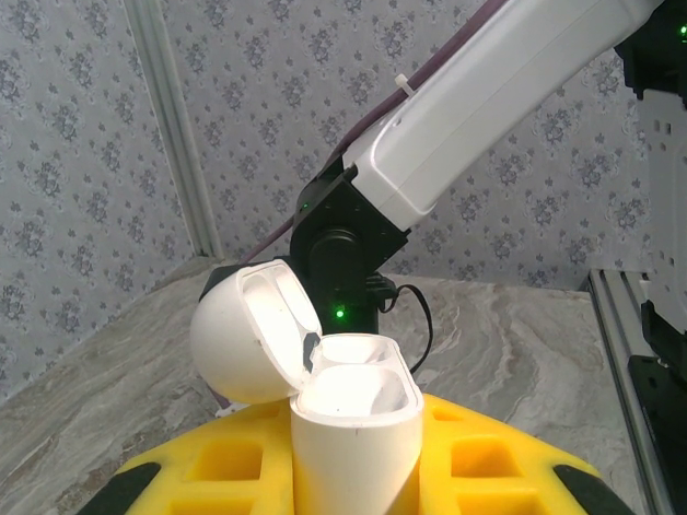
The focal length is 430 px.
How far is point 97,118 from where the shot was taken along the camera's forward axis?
66.0 cm

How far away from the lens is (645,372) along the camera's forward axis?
0.466 metres

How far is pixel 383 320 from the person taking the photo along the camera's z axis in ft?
2.026

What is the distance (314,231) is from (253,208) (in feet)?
2.083

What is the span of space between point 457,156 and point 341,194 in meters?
0.069

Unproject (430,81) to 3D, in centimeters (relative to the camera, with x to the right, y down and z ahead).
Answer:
(4.7, -9.5, 23.2)

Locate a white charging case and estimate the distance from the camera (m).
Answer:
[354,429], 0.058 m

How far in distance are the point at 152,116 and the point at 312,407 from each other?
0.831 meters

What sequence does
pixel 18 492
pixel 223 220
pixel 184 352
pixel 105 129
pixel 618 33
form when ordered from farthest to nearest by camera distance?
pixel 223 220, pixel 105 129, pixel 184 352, pixel 18 492, pixel 618 33

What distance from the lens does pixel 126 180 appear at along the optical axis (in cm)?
72.4

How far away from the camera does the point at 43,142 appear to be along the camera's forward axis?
0.580 m

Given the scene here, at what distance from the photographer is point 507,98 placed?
0.229 metres

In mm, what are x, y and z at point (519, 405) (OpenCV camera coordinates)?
(191, 160, 464)

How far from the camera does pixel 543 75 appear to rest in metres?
0.223

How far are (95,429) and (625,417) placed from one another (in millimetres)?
574

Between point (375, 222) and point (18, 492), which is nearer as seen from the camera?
point (375, 222)

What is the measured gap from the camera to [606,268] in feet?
2.275

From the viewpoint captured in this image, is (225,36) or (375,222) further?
(225,36)
